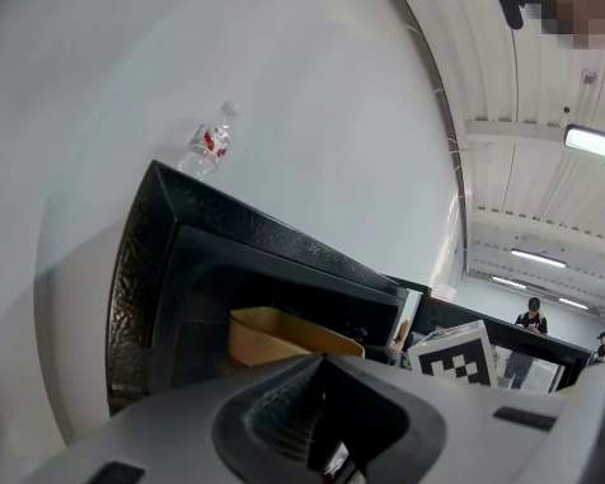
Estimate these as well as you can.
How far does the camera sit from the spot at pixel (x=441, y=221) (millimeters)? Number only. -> 1830
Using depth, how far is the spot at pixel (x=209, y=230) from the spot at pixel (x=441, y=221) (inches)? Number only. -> 93.0
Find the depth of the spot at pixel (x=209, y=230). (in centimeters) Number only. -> 9.2
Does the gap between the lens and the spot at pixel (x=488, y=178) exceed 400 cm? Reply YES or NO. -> NO
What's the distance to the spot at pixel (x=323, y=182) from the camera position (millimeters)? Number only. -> 619
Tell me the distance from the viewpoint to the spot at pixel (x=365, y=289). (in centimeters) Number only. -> 20.7
